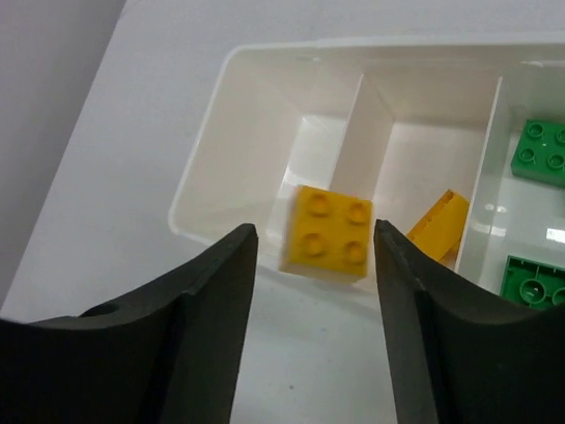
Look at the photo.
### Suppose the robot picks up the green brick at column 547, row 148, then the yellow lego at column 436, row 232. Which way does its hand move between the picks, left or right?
left

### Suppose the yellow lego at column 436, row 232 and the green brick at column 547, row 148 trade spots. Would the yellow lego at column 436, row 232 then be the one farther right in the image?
yes

